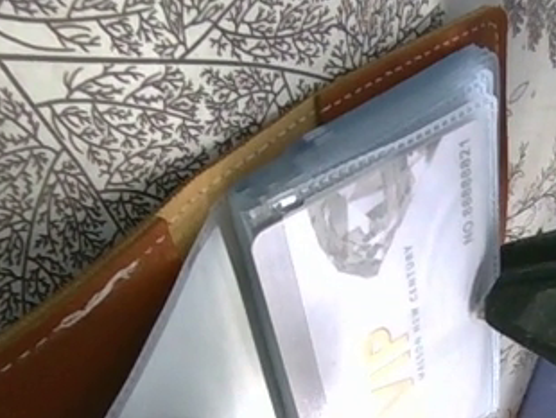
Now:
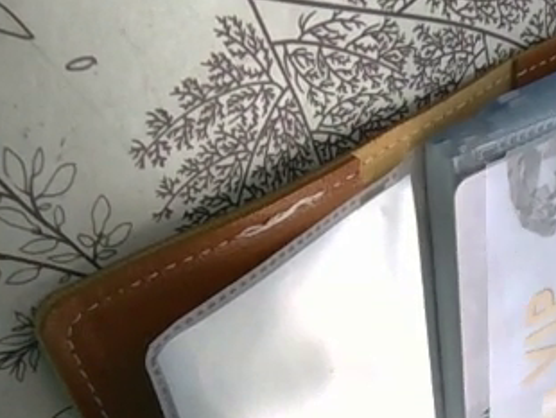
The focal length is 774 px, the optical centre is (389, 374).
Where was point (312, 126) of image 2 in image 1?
[99, 186]
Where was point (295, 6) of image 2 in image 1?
[56, 64]
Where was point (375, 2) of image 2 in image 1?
[152, 51]
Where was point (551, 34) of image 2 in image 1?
[357, 65]
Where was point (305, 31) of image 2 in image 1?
[73, 89]
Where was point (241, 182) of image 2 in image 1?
[23, 253]
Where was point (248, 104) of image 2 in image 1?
[17, 172]
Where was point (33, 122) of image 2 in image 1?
out of view
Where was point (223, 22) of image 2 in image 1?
out of view
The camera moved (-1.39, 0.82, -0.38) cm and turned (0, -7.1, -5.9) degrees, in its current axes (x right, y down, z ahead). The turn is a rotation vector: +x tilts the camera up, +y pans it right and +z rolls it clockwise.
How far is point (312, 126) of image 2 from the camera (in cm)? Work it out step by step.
Match in image 1: (99, 186)
Lens distortion: small
Corrected for the turn = (99, 186) rotated by (0, 7.1, 5.9) degrees = (224, 170)
Parallax in x = 224 - 312 = -88 px
Pixels from centre = 224 - 389 = -165 px
Depth = (focal length * move right - pixels from centre * move ahead) / parallax = (774 * (-1.39) - (-165) * (-0.38)) / (-88) = (-1075.86 - 62.7) / (-88) = -1138.56 / (-88) = 12.9 cm
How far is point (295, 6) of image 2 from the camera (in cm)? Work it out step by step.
Match in image 1: (56, 64)
Lens distortion: small
Corrected for the turn = (56, 64) rotated by (0, 7.1, 5.9) degrees = (196, 50)
Parallax in x = 196 - 295 = -99 px
Pixels from centre = 196 - 389 = -193 px
Depth = (focal length * move right - pixels from centre * move ahead) / parallax = (774 * (-1.39) - (-193) * (-0.38)) / (-99) = (-1075.86 - 73.34) / (-99) = -1149.2 / (-99) = 11.6 cm
